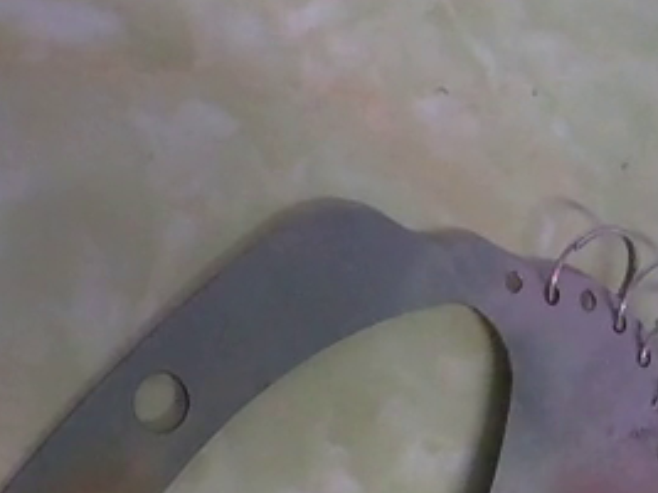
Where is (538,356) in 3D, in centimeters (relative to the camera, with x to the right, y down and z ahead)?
(3.9, 2.1, 19.8)

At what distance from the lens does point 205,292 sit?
0.509ft

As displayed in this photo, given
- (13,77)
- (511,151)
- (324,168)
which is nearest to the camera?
(13,77)

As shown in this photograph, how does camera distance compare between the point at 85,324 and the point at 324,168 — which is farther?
the point at 324,168

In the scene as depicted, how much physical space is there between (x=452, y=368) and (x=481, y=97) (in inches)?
2.10

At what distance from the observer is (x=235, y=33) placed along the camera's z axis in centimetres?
16.4

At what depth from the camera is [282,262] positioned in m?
0.164

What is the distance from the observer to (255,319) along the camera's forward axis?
0.525 ft

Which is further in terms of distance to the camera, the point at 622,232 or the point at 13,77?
the point at 622,232

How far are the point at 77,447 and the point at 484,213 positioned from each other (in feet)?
0.304

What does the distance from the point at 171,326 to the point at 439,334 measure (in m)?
0.055

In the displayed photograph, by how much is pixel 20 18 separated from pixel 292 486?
0.087m

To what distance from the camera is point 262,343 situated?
6.32 inches

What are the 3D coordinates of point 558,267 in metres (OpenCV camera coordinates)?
(0.044, 0.004, 0.204)

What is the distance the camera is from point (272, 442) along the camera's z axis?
16.0 centimetres

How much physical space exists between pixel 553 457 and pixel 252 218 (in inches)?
3.12

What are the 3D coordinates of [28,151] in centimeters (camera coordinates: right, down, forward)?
(-4.5, -1.4, 14.0)

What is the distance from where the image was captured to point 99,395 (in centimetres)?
14.2

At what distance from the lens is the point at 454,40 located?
0.637 ft

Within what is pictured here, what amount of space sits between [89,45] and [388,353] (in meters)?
0.075

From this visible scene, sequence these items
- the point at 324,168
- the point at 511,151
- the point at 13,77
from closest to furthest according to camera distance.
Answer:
the point at 13,77
the point at 324,168
the point at 511,151

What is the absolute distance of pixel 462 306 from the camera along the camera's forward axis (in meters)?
0.187
